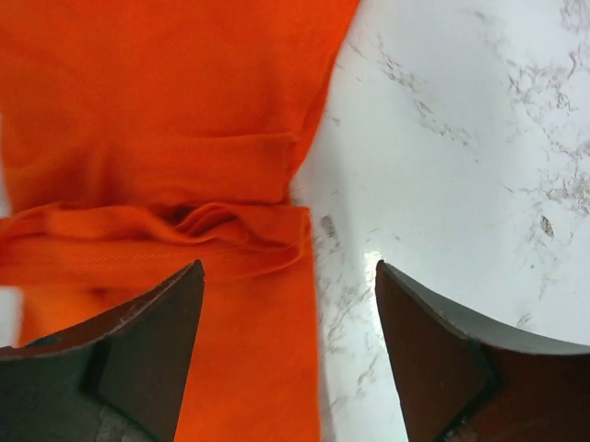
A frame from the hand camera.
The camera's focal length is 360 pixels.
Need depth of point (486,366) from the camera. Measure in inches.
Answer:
roughly 2.5 inches
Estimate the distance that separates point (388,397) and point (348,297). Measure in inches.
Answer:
roughly 2.6 inches
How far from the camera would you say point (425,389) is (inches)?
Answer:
roughly 3.6 inches
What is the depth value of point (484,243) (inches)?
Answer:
roughly 8.4 inches
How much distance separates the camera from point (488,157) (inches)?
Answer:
roughly 8.3 inches
